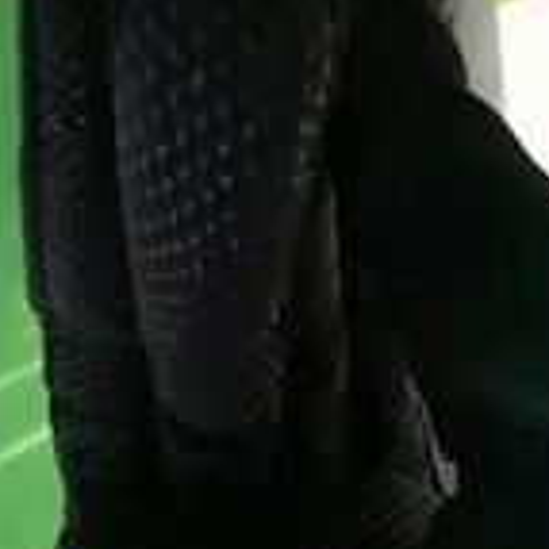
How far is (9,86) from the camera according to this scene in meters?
1.069

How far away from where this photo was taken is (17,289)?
1095 millimetres

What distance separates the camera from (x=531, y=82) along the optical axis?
2589 mm

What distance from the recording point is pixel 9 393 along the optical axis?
110.4 centimetres
